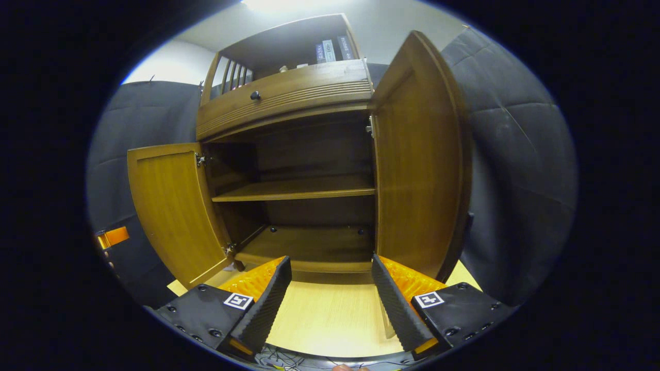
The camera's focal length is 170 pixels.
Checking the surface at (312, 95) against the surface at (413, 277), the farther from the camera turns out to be the surface at (312, 95).
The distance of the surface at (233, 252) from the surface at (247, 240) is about 2.5 in.
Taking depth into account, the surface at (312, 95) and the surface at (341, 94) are 1.5 in apart.
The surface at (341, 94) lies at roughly 7.0 in from the camera.
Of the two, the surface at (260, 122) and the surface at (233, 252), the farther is the surface at (233, 252).
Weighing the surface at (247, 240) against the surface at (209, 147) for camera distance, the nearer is the surface at (209, 147).
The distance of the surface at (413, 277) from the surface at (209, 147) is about 15.6 in.
